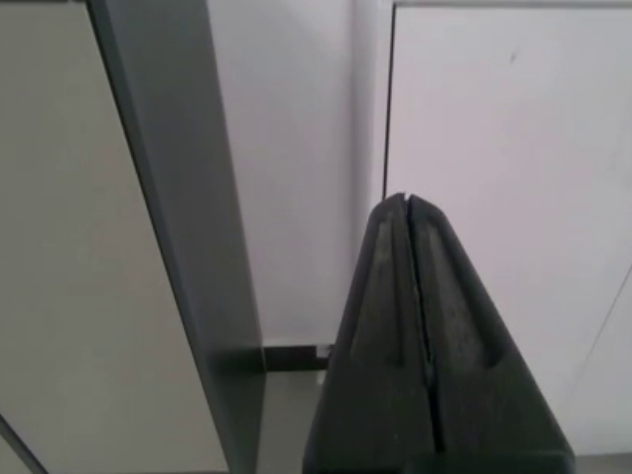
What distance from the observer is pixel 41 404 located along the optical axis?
0.611 m

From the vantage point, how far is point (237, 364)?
740 millimetres

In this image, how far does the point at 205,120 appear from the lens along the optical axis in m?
0.597

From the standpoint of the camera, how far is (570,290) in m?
0.495

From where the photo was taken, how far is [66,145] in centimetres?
40.8

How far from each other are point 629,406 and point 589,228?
34.3 cm

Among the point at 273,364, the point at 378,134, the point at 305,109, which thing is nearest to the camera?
the point at 378,134

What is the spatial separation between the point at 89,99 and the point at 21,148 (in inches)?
2.91

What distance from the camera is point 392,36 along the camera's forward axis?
0.357m

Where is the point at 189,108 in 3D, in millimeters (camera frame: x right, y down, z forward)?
(-127, -131, 533)

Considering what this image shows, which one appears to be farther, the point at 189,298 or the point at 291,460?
the point at 291,460

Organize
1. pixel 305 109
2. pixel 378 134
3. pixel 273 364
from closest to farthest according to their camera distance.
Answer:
1. pixel 378 134
2. pixel 305 109
3. pixel 273 364

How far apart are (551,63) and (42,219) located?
16.80 inches

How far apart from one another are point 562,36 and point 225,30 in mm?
422

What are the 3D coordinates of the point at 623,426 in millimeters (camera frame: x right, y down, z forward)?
(430, 266, 671)

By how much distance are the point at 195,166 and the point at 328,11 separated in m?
0.255

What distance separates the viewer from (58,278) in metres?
0.491

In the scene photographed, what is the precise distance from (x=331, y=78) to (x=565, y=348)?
0.440 metres

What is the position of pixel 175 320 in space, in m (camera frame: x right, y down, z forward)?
(-0.138, 0.083, 0.523)

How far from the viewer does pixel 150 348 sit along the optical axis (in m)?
0.549

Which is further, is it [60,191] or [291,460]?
[291,460]

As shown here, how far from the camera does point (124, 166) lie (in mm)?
418

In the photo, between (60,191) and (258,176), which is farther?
(258,176)
